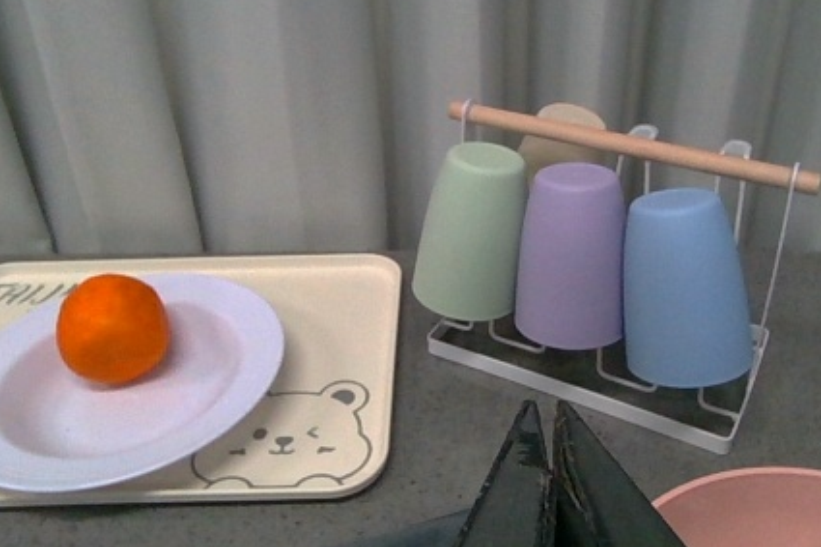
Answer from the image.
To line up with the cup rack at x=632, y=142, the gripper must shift right.
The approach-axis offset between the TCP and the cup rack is 40.9 centimetres.
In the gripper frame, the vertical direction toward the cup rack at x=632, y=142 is down.
